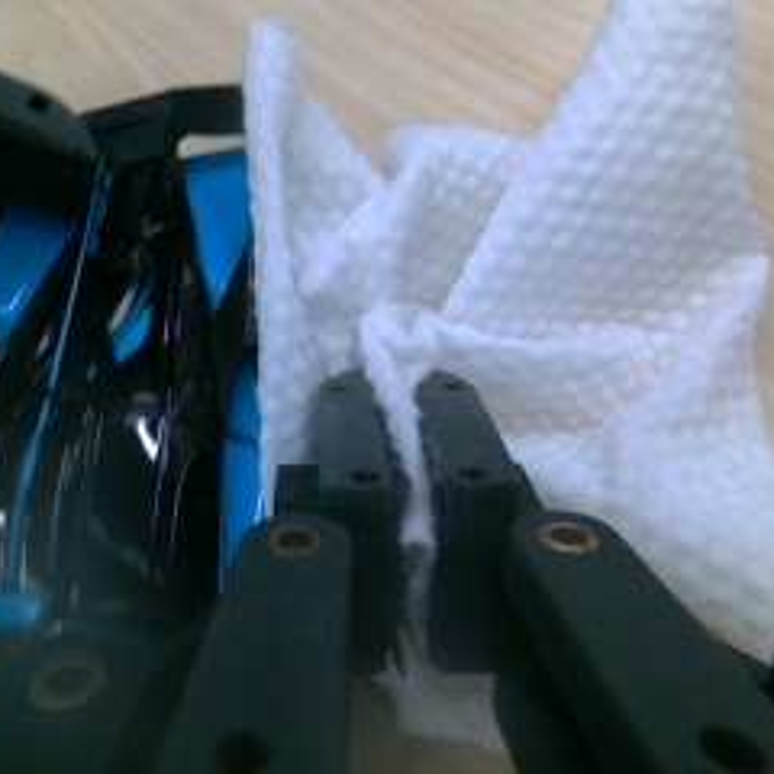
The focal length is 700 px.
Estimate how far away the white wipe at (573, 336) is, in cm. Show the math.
True size ≈ 6.6 cm
Opposite edges: (261, 356), (754, 325)
Apparent size = √((754 − 261)² + (356 − 325)²) = 494 px
Distance from the camera = focal length × true size ÷ apparent size = 700 × 6.6 ÷ 494 = 9.4 cm
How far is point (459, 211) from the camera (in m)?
0.103
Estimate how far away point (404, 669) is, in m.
0.082
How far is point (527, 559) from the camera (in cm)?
6.3
